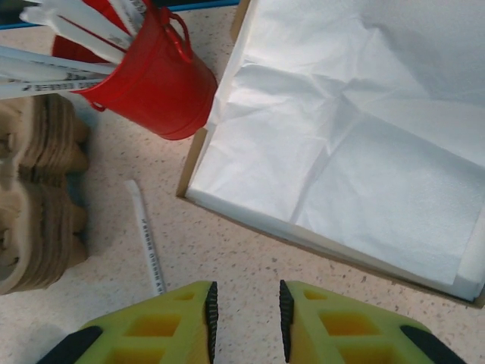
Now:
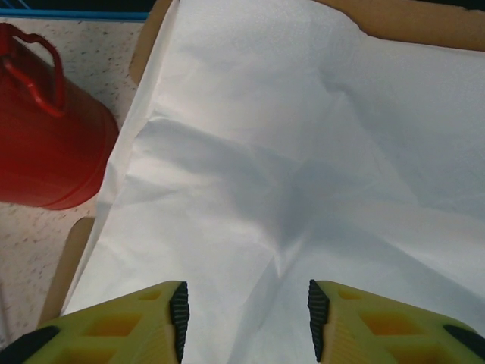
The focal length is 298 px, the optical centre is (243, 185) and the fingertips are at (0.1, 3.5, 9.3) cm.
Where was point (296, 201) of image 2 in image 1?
[343, 106]
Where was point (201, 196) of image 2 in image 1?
[277, 110]
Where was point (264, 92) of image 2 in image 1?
[321, 36]
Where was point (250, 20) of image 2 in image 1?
out of view
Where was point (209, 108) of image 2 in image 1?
[283, 52]
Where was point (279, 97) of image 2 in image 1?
[331, 38]
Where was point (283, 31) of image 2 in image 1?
out of view
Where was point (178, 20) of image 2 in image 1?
out of view
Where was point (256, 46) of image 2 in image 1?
[316, 5]
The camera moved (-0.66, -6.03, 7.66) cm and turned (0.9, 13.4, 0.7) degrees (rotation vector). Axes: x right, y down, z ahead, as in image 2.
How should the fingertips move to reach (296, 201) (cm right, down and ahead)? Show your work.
In image 1: (343, 106)
Lens distortion: small
Without the rotation = (343, 106) rotated by (-0.9, -13.4, -0.7) degrees = (269, 114)
Parallax in y = 114 - 201 = -87 px
Pixels from centre = 114 - 185 = -71 px
Depth = (focal length × move down - pixels from centre × move ahead) / parallax = (298 × (-6.03) - (-71) × 7.66) / (-87) = (-1796.94 - (-543.86)) / (-87) = -1253.08 / (-87) = 14.4 cm
Right of the camera = (x - centre x) × depth / focal length = (296 - 243) × 14.4 / 298 = 2.6 cm
Down from the camera = (y - centre y) × depth / focal length = (201 - 185) × 14.4 / 298 = 0.8 cm
From the fingertips = (right, down, depth) - fingertips = (2.6, 0.8, 14.4) - (0.1, 3.5, 9.3) = (2.5, -2.7, 5.1) cm
Between the fingers? no
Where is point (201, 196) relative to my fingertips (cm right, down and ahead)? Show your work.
In image 1: (277, 110)
Lens distortion: small
Without the rotation = (277, 110) rotated by (-0.9, -13.4, -0.7) degrees = (206, 115)
Parallax in y = 115 - 196 = -81 px
Pixels from centre = 115 - 185 = -70 px
Depth = (focal length × move down - pixels from centre × move ahead) / parallax = (298 × (-6.03) - (-70) × 7.66) / (-81) = (-1796.94 - (-536.2)) / (-81) = -1260.74 / (-81) = 15.6 cm
Right of the camera = (x - centre x) × depth / focal length = (201 - 243) × 15.6 / 298 = -2.2 cm
Down from the camera = (y - centre y) × depth / focal length = (196 - 185) × 15.6 / 298 = 0.6 cm
From the fingertips = (right, down, depth) - fingertips = (-2.2, 0.6, 15.6) - (0.1, 3.5, 9.3) = (-2.3, -2.9, 6.3) cm
Between the fingers? no
